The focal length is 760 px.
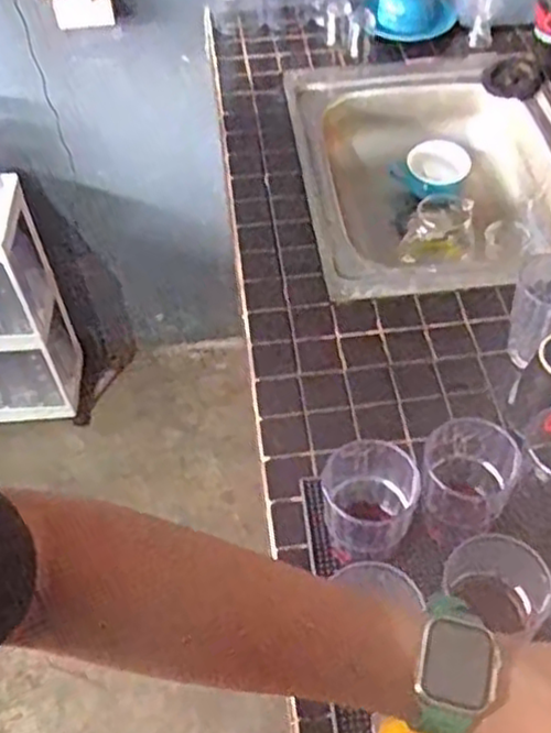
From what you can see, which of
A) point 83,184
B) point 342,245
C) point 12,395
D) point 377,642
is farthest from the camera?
point 12,395

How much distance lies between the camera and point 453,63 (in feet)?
4.135

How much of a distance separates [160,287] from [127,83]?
0.583m

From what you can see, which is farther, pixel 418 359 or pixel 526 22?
pixel 526 22

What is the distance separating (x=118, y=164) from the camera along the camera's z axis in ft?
5.502

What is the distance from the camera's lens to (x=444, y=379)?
0.836 meters

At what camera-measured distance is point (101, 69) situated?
147.7 cm

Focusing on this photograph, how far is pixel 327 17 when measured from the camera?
1316 millimetres

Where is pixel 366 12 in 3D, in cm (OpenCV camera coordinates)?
(15.0, -58.0, 127.0)

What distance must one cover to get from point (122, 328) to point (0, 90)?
69.1cm

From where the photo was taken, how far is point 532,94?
47.69 inches

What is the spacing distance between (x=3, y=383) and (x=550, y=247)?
4.260 ft

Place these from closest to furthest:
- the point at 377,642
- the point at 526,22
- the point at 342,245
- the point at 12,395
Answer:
1. the point at 377,642
2. the point at 342,245
3. the point at 526,22
4. the point at 12,395

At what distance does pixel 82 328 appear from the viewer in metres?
2.013

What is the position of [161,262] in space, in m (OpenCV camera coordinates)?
(-0.283, -0.259, 1.926)

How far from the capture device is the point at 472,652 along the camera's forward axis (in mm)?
373

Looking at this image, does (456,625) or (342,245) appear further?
(342,245)

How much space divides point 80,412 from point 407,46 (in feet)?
3.730

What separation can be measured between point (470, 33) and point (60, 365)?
114.8 centimetres

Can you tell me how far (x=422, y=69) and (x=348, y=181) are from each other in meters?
0.215

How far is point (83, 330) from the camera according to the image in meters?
2.013

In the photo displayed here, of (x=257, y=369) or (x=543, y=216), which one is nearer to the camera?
(x=257, y=369)

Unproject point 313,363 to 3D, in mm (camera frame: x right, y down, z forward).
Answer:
(43, -3, 864)
